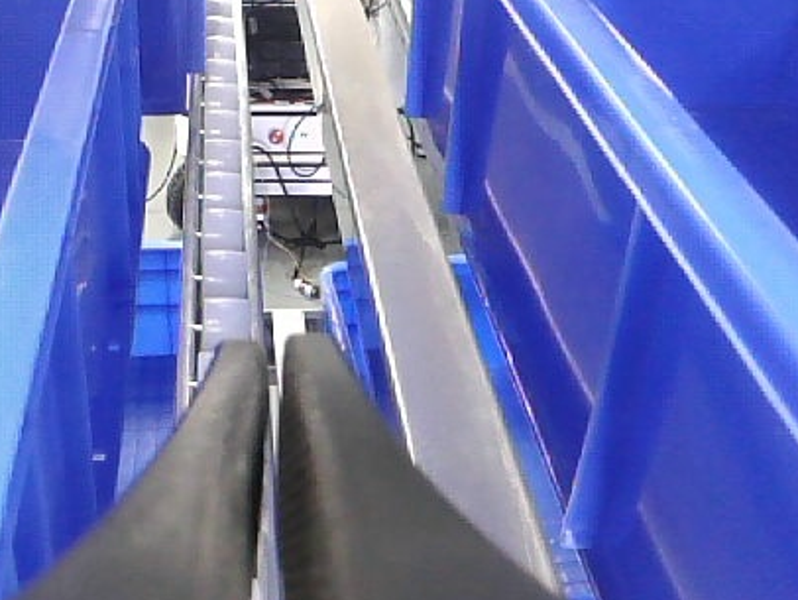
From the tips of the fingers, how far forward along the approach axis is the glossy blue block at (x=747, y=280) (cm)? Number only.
6.6

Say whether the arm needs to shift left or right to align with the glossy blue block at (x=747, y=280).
right

